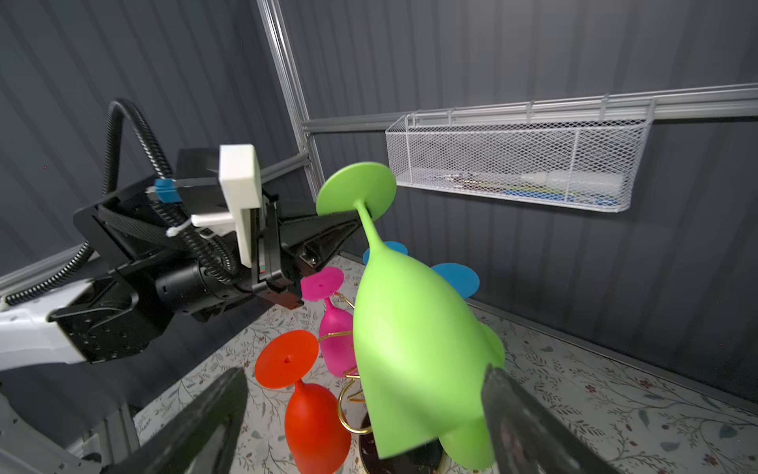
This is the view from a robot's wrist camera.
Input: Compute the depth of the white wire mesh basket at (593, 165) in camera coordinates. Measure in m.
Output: 0.358 m
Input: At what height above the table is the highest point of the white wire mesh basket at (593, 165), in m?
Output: 0.448 m
